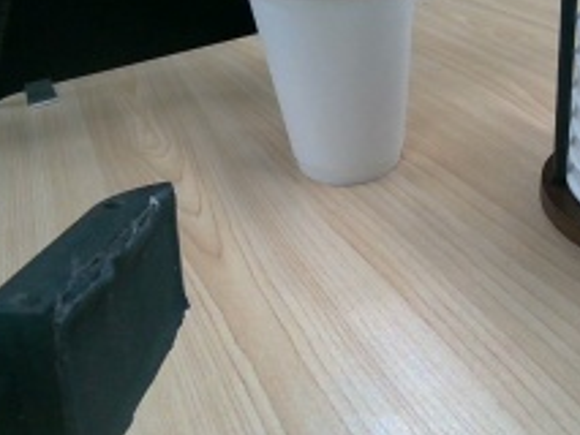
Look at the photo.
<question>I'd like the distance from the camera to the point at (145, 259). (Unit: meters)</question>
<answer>0.085 m.</answer>
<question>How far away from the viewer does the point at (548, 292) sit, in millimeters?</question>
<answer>231 mm.</answer>
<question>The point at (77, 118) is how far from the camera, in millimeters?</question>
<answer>447 mm.</answer>
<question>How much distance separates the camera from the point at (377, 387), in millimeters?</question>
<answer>211 mm.</answer>
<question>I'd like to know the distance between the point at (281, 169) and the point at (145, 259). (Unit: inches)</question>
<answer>10.2 in.</answer>
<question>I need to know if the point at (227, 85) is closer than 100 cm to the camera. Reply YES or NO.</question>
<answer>YES.</answer>
